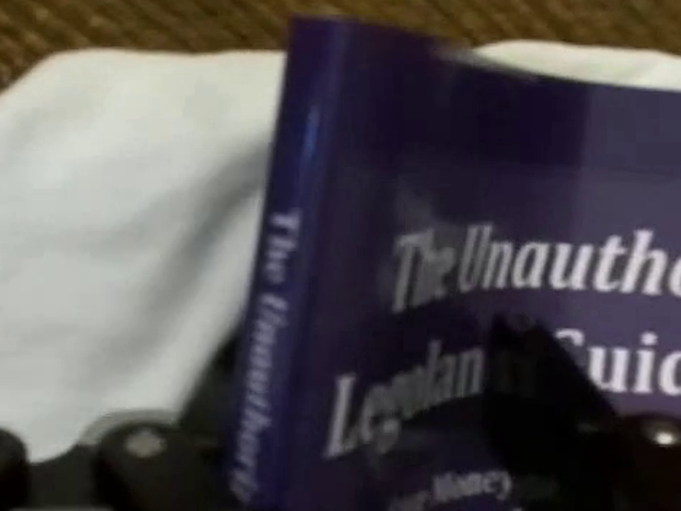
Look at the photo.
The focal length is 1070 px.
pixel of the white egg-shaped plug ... Not visible
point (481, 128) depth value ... 152 mm
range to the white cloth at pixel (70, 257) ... 152 mm
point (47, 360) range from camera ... 153 mm
